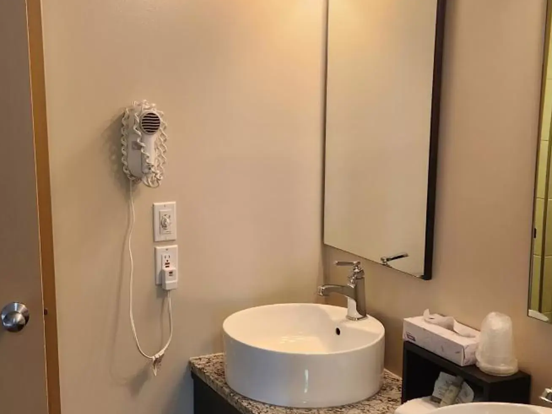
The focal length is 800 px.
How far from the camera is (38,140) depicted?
204cm

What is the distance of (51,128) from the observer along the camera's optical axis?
2.09 meters

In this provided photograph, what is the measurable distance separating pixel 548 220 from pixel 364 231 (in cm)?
67

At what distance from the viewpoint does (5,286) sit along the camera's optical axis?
198cm

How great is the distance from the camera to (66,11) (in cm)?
207

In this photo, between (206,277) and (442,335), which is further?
(206,277)

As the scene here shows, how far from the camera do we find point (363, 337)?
89.5 inches

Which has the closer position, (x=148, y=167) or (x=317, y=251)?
(x=148, y=167)

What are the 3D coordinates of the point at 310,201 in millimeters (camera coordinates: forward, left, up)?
(2533, -105, 15)

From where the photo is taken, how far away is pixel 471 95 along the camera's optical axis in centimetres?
200

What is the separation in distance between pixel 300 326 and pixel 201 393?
0.37 metres

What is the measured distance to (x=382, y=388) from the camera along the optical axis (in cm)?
222

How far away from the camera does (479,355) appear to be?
1.88 meters

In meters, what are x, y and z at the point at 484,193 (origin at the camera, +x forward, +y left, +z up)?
(1.97, -0.50, 0.03)

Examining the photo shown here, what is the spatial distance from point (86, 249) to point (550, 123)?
122 centimetres

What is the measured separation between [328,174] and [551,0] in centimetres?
92

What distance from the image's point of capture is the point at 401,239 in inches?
87.5

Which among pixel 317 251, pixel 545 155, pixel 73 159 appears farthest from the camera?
pixel 317 251

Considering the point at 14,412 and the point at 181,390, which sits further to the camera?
the point at 181,390

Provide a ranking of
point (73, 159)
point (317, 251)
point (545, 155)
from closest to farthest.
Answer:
point (545, 155) → point (73, 159) → point (317, 251)

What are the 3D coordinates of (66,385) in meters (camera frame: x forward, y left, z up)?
(2.21, 0.60, -0.51)

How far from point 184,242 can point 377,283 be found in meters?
0.58

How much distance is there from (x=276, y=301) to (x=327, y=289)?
0.68ft
